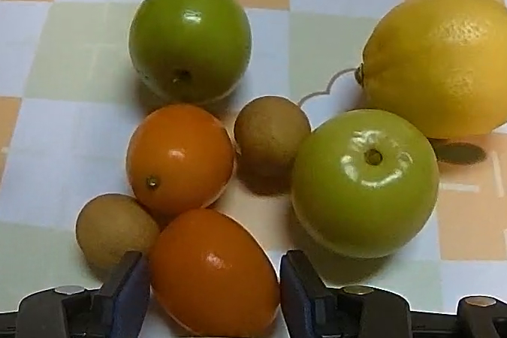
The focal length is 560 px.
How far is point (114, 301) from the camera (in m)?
0.108
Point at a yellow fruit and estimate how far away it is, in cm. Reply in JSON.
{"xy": [113, 224], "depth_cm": 17.2}
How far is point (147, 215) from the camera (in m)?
0.176
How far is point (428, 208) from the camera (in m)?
0.164
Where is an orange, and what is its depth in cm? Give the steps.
Position in the image: (179, 153)
Edge pixels: (127, 175), (231, 141)
Size in the image = √((231 - 127)² + (175 - 141)²) = 109 px
Physical size ≈ 3.5 cm
Depth = focal length × physical size / size in the image = 560 × 3.5 / 109 = 18.0 cm
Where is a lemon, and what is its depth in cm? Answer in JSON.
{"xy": [447, 61], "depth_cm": 17.3}
